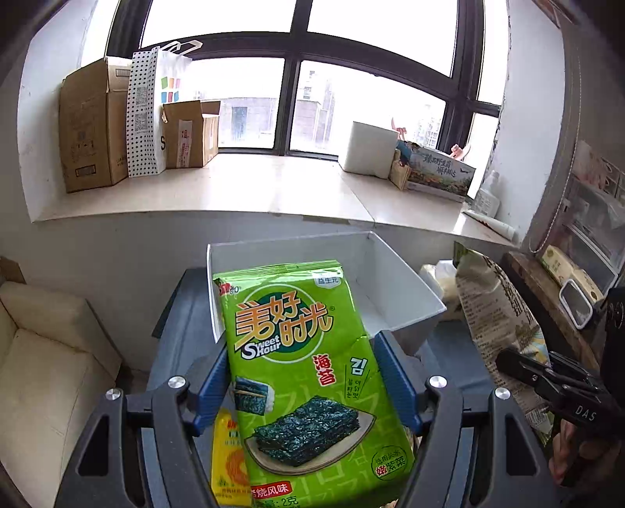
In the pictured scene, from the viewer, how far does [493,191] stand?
2.023 ft

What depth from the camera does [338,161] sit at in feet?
2.907

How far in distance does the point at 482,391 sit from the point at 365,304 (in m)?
0.286

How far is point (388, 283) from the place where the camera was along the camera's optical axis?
15.92 inches

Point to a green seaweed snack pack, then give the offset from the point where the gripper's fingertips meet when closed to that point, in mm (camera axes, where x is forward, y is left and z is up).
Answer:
(304, 371), offset (-32, 2, -9)

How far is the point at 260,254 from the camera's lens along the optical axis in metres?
0.371

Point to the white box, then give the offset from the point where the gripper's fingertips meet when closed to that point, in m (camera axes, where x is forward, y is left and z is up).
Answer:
(405,301), offset (0.235, -0.158, -0.015)

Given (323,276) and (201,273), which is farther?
(201,273)

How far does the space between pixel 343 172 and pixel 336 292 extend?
0.709 meters

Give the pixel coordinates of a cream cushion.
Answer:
(47,352)

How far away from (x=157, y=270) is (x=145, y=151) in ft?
1.239

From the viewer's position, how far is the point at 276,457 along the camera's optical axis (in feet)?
0.240

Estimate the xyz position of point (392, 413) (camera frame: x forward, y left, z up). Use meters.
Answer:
(0.090, -0.038, -0.064)

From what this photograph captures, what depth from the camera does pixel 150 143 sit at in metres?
0.504

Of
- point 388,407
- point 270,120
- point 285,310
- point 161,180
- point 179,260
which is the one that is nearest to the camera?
point 388,407

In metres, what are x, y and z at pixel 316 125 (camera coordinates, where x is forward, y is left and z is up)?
(0.830, -0.035, 0.579)

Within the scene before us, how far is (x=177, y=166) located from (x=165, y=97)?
0.242m

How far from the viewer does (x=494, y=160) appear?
0.610 m

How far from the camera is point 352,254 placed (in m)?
0.441

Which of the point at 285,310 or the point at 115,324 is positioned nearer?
the point at 285,310
